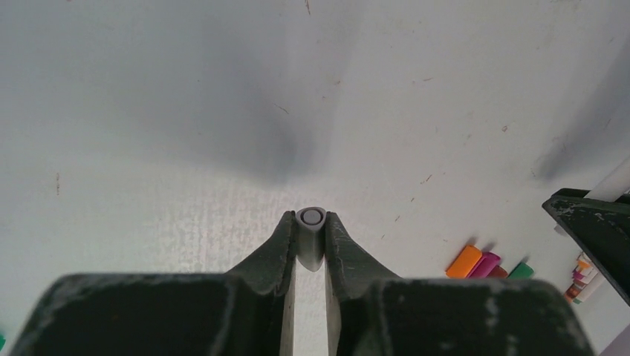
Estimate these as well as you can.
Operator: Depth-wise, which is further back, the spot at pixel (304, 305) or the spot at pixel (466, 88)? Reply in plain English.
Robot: In terms of distance to the camera, between the spot at pixel (304, 305) and the spot at pixel (466, 88) the larger belongs to the spot at pixel (304, 305).
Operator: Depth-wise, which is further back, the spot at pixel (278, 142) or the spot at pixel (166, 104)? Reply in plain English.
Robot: In terms of distance to the camera, between the spot at pixel (278, 142) and the spot at pixel (166, 104) the larger belongs to the spot at pixel (278, 142).
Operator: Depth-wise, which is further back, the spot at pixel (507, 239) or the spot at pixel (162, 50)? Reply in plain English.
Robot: In terms of distance to the camera, between the spot at pixel (507, 239) and the spot at pixel (162, 50) the larger belongs to the spot at pixel (507, 239).
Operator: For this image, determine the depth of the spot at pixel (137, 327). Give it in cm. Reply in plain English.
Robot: Relative to the camera, the spot at pixel (137, 327) sits at a depth of 3.1 cm.
